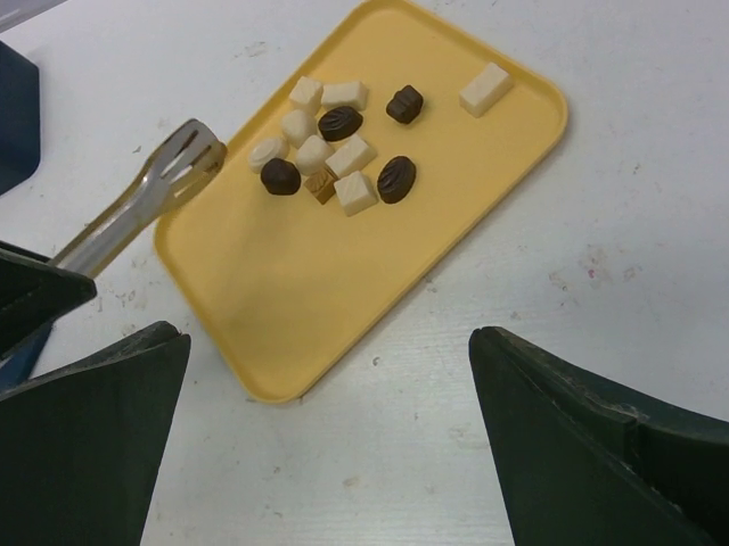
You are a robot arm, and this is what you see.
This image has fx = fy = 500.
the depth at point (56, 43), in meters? 0.616 meters
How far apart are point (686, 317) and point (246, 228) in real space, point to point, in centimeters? 31.6 centimeters
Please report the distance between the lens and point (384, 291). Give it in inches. 14.0 inches
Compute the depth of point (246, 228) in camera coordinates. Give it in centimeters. 41.5 centimeters
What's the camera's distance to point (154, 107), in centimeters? 50.8 centimeters
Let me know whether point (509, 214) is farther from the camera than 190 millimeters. yep
